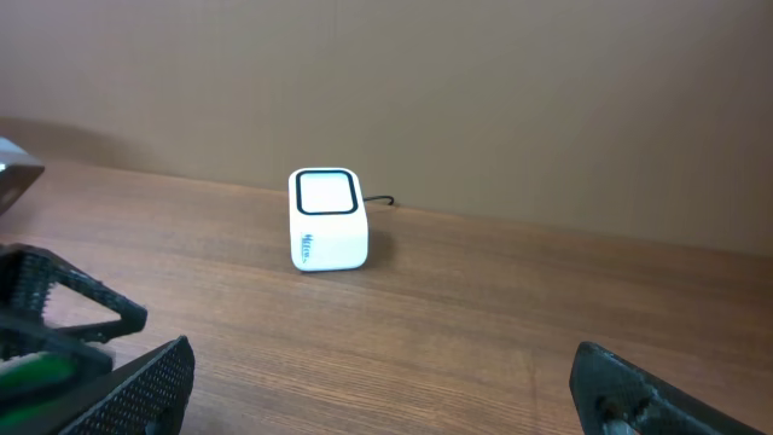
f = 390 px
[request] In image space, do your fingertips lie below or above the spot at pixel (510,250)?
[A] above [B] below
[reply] B
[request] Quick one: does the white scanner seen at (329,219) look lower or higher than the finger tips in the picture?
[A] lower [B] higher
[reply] B
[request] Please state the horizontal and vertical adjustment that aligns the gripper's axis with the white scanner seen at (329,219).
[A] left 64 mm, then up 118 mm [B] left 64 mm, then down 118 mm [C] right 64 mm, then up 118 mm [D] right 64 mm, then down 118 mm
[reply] B
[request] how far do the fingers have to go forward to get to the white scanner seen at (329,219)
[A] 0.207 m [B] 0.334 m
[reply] B
